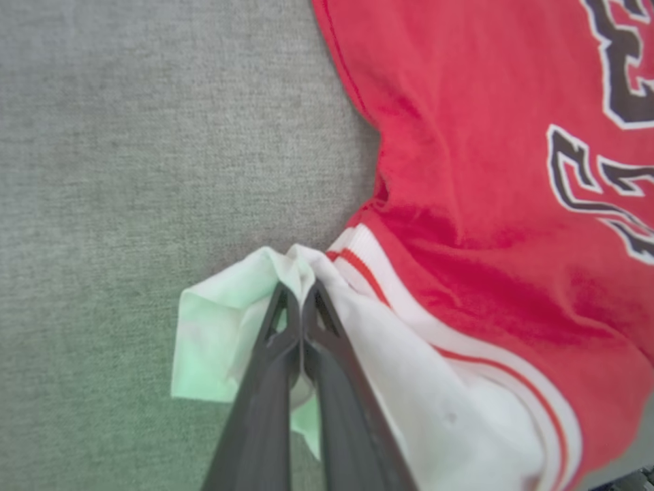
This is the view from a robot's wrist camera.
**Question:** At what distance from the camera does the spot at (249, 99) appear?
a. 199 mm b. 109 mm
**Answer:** b

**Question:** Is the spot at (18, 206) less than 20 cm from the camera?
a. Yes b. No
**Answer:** a

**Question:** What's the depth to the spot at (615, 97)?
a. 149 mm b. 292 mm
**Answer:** a

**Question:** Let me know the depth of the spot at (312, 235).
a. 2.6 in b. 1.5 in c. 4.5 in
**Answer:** c

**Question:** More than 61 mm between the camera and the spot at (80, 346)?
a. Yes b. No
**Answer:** a

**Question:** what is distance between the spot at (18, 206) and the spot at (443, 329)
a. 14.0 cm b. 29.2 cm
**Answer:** a

